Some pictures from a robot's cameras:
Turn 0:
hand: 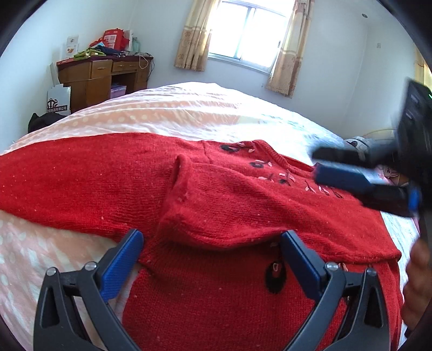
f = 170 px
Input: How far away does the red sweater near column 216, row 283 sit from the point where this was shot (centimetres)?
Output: around 8.9 cm
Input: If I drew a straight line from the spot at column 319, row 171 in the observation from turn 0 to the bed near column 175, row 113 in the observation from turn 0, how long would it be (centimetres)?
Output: around 23.3 cm
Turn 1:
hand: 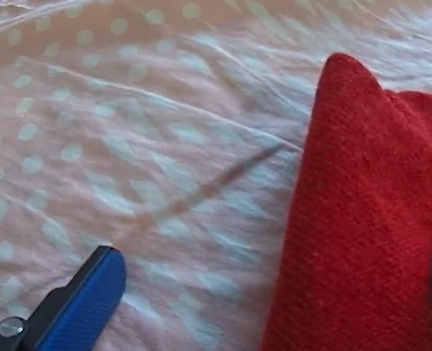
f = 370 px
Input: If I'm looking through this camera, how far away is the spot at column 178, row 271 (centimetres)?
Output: around 10.5 cm
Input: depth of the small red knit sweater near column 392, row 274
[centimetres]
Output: around 8.9 cm
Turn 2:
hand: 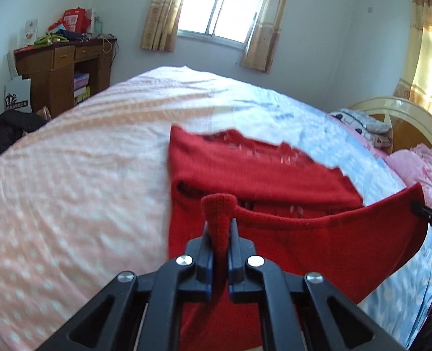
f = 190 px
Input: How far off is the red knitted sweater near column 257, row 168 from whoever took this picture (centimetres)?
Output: around 29.6 cm
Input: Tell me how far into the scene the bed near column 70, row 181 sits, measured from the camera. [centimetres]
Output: around 18.0 cm
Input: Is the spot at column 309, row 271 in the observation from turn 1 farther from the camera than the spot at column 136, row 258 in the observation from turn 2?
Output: no
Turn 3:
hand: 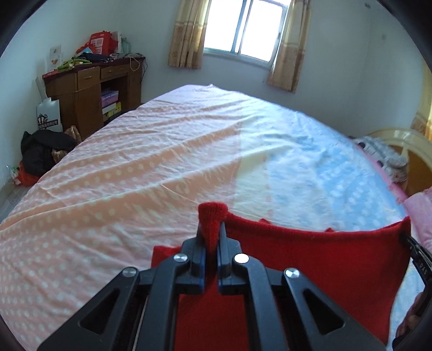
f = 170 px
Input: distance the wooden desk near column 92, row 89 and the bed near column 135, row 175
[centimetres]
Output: around 130.7 cm
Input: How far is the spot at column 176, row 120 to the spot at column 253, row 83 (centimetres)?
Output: around 154.7 cm
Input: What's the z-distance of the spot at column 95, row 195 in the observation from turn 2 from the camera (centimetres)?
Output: around 18.1 cm
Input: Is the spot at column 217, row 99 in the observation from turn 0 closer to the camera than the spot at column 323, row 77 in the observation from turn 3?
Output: yes
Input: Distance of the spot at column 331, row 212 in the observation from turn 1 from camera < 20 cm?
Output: yes
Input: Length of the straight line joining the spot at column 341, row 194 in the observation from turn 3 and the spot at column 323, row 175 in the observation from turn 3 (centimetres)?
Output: around 7.8 cm
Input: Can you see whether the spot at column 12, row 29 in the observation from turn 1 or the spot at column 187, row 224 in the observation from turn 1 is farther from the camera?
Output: the spot at column 12, row 29 in the observation from turn 1
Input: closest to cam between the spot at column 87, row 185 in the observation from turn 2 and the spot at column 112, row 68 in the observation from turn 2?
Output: the spot at column 87, row 185 in the observation from turn 2
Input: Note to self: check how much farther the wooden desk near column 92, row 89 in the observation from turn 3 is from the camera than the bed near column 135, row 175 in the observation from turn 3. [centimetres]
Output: around 66.6 cm
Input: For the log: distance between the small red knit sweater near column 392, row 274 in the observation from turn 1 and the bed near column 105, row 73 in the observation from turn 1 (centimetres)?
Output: around 13.4 cm
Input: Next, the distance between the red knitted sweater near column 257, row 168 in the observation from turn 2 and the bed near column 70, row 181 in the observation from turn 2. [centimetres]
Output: around 26.7 cm
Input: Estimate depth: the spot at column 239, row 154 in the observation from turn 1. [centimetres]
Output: around 12.6 cm
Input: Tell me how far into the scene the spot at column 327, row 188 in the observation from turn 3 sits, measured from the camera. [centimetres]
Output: around 34.5 cm
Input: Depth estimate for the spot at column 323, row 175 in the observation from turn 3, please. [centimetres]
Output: around 39.6 cm
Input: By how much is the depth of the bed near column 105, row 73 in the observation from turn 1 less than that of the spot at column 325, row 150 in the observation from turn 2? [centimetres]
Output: 41.9 cm
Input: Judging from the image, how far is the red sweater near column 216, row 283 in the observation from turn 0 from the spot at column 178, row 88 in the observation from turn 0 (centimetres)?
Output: around 70.1 cm
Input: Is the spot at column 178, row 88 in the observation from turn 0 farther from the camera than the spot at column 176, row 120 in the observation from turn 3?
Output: yes
